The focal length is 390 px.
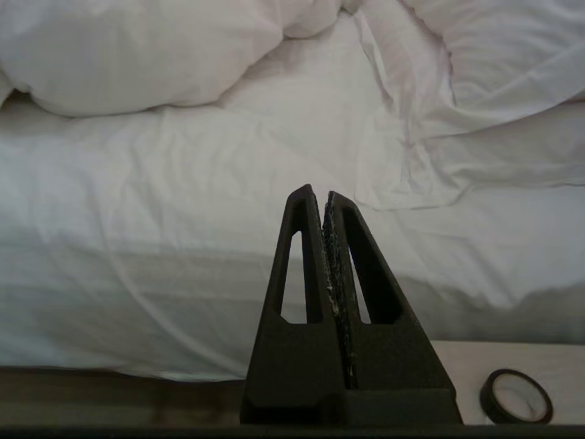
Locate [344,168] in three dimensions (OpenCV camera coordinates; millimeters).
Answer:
(65, -64, 502)

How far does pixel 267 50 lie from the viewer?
681 mm

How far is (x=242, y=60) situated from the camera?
24.68 inches

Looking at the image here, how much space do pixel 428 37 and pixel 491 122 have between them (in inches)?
9.69

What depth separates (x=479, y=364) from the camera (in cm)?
39.2

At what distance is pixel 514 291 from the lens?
43.0 cm

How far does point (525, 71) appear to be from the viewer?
43.2 centimetres

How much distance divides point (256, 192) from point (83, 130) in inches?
10.84

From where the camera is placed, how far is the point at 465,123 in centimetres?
45.8

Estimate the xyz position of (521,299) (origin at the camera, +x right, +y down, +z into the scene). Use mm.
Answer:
(254, 89, 433)

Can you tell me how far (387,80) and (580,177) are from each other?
0.324m

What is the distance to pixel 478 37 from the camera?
0.470m

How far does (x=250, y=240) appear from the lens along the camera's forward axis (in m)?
0.433

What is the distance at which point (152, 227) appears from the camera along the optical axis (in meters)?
0.441

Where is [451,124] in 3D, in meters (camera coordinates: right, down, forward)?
(0.189, -0.114, 0.468)

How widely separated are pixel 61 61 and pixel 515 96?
0.544 m

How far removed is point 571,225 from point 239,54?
1.694ft

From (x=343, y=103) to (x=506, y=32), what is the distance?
0.253 meters
